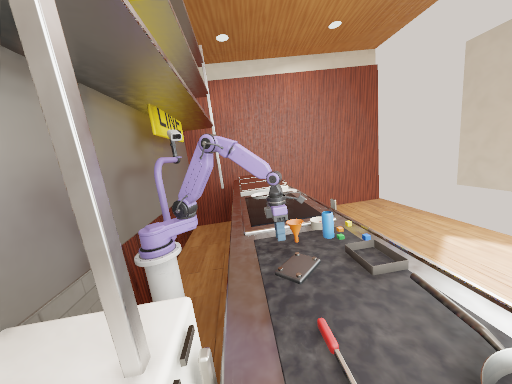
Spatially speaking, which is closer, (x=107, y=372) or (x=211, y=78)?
(x=107, y=372)

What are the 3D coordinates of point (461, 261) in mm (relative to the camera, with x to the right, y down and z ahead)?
(2054, 695, 1996)

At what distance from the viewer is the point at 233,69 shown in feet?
12.430

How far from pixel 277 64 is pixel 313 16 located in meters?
1.162

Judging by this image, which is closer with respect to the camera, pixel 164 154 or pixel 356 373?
pixel 356 373

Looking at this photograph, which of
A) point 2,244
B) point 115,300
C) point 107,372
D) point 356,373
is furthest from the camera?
point 2,244

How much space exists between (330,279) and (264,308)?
0.786 ft

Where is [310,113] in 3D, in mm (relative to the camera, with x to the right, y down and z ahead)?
(1077, -1551, 3947)

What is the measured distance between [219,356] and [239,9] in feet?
11.545

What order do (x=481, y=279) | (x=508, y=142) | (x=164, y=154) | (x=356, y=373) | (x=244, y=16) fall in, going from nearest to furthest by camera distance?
1. (x=356, y=373)
2. (x=164, y=154)
3. (x=481, y=279)
4. (x=244, y=16)
5. (x=508, y=142)

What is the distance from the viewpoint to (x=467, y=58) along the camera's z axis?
4.200m

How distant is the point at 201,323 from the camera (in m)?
1.641

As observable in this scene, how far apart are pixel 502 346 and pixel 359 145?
434.5cm

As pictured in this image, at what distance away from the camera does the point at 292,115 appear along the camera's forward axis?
3919mm

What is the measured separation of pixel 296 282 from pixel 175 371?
426 mm

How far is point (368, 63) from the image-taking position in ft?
13.179

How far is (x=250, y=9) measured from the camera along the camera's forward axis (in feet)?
8.096

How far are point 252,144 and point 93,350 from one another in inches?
149.35

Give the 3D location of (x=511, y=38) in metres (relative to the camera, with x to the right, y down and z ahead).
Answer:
(4.513, -2.711, 3.528)

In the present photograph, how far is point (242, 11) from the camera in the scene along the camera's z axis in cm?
248.4

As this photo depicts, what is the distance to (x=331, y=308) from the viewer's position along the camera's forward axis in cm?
54.2

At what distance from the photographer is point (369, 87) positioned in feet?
13.037

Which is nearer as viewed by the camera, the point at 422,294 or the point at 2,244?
the point at 2,244
